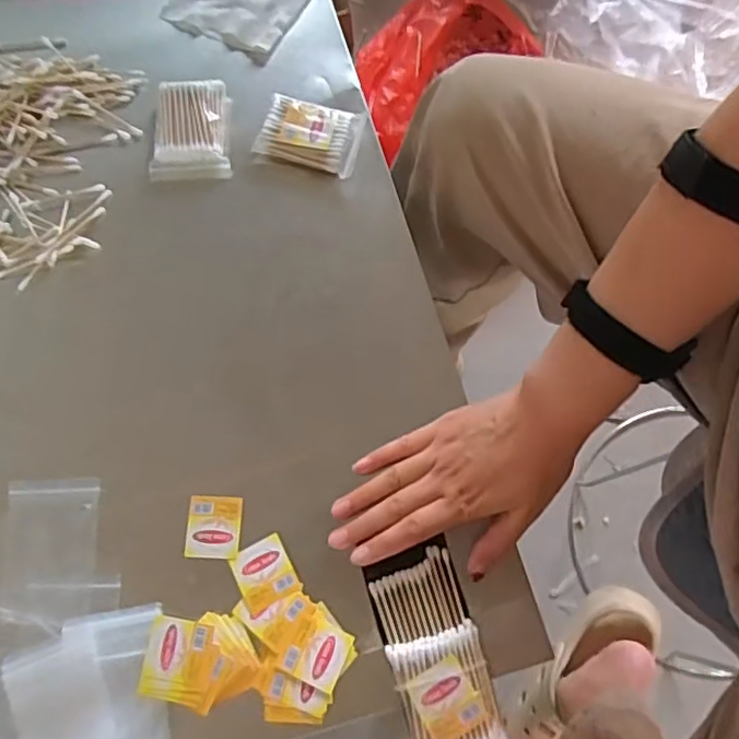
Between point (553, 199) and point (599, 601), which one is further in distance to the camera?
point (599, 601)

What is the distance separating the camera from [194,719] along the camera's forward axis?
0.432 m

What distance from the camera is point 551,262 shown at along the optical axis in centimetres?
48.7

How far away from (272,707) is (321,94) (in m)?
0.493

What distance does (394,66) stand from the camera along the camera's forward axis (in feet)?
3.191

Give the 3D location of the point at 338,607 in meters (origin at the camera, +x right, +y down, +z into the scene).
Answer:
(-0.022, 0.166, 0.451)

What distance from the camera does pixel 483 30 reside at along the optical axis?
1.133 metres

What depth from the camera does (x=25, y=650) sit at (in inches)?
17.37

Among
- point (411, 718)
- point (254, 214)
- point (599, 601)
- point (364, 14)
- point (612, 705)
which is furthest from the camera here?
point (364, 14)

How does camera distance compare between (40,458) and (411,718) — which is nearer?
(411,718)

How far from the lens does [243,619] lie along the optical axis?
0.446 meters

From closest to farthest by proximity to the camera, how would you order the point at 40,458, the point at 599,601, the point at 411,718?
the point at 411,718 → the point at 40,458 → the point at 599,601

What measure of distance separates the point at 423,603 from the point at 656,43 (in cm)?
85.2

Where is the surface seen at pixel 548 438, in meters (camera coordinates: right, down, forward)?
(0.115, 0.044, 0.414)

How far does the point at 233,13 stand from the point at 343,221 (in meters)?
0.227

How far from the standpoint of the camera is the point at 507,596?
44.8 centimetres

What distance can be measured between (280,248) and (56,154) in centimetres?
21.4

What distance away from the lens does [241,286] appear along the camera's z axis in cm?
50.3

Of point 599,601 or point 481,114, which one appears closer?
point 481,114

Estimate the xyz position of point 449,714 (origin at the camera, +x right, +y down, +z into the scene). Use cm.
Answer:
(5.1, 22.0, 41.2)

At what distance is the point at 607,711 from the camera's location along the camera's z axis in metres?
0.639

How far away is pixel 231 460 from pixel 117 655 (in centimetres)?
14.9

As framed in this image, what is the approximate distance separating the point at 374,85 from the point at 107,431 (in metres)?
0.752
